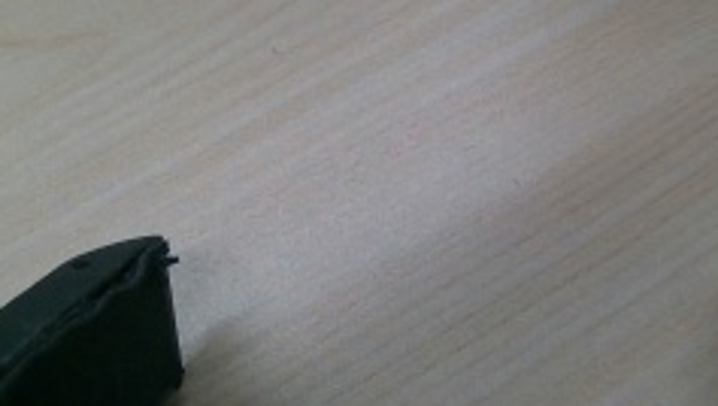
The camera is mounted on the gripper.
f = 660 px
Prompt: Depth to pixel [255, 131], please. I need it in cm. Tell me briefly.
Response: In camera coordinates, pixel [255, 131] has a depth of 12.2cm.

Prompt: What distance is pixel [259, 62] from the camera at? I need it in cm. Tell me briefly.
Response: From the lens, pixel [259, 62] is about 12.9cm away.

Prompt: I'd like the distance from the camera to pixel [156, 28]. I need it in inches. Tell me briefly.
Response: Measured from the camera, pixel [156, 28] is 5.3in away.

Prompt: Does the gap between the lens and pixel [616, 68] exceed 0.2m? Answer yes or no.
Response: no

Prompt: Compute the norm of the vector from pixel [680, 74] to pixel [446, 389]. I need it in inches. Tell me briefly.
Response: Pixel [446, 389] lies at a distance from pixel [680, 74] of about 2.9in.

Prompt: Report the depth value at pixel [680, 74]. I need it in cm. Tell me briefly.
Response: Measured from the camera, pixel [680, 74] is 11.9cm away.

